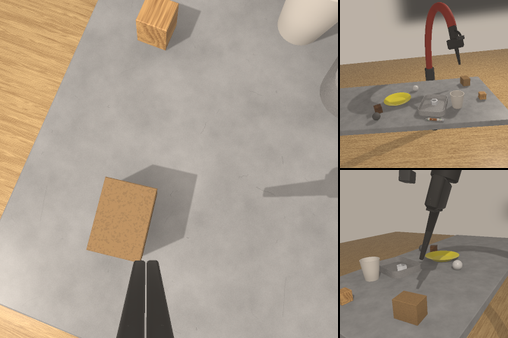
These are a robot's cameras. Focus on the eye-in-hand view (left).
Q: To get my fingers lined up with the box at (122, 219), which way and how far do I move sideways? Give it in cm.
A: Just about 2.1 cm left.
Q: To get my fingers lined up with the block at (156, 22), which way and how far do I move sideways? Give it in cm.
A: Just about 1.1 cm right.
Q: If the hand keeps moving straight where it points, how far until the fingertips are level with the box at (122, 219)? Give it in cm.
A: Looks like 9.2 cm.
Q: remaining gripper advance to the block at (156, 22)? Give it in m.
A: 0.170 m in the pointing direction.
